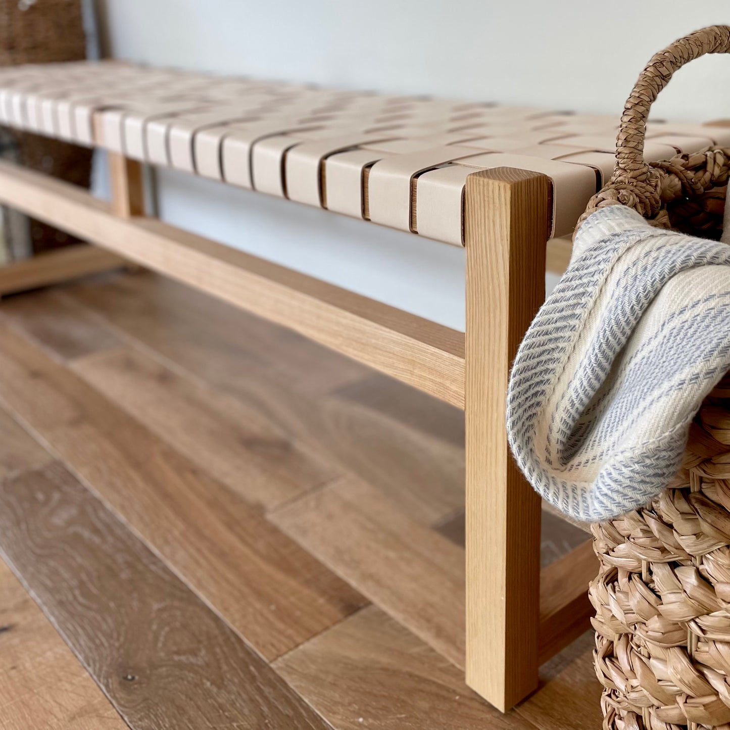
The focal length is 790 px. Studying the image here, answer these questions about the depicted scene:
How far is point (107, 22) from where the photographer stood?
5.98 feet

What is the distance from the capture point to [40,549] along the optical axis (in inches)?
34.8

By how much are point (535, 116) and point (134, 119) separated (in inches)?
18.4

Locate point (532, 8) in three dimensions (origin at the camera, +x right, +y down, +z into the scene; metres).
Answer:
(0.21, -0.44, 0.96)

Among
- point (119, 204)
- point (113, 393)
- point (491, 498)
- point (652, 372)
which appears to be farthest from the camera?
point (113, 393)

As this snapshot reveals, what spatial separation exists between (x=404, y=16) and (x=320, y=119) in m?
0.34

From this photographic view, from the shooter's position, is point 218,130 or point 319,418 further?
point 319,418

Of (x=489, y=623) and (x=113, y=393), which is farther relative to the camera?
(x=113, y=393)

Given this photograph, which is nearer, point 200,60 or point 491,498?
point 491,498

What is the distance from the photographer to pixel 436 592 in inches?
31.5

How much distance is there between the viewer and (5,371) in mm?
1360

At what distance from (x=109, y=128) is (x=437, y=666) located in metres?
0.74

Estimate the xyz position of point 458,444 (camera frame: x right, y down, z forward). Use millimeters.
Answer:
(128, 109, 1077)

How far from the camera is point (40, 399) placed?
1253 mm

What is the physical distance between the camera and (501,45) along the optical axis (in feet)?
3.33

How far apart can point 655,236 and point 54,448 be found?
0.92 meters

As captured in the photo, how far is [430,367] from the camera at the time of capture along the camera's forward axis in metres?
0.62

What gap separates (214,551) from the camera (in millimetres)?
875

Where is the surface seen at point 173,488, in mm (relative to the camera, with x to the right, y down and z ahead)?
(-243, 157, 996)

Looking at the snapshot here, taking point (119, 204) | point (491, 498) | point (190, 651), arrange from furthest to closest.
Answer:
1. point (119, 204)
2. point (190, 651)
3. point (491, 498)

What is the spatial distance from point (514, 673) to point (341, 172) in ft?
1.44

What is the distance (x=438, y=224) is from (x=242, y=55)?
102cm

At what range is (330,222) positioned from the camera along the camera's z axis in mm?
1333
